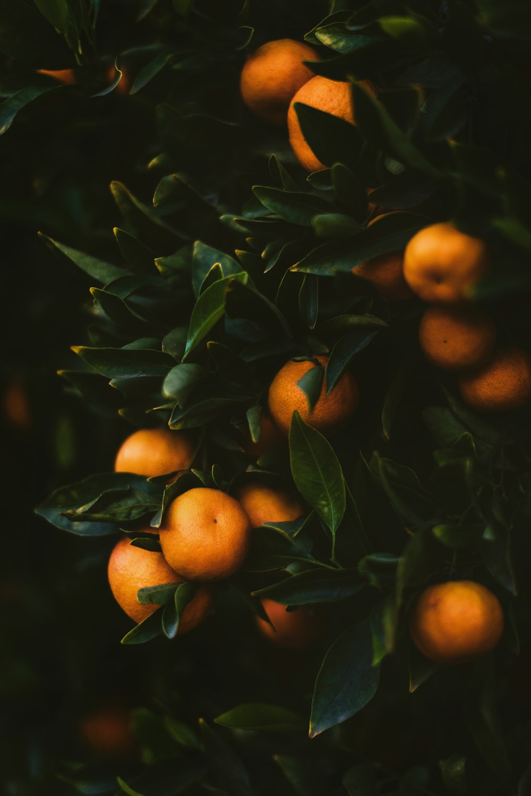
wondering how long the green leaf @ (362, 244) is
No need to be exact. Answer: Around 9cm long.
From where this photo was taken, how far away is the green leaf @ (362, 244)? No need to be exact. Answer: About 59cm from the camera.
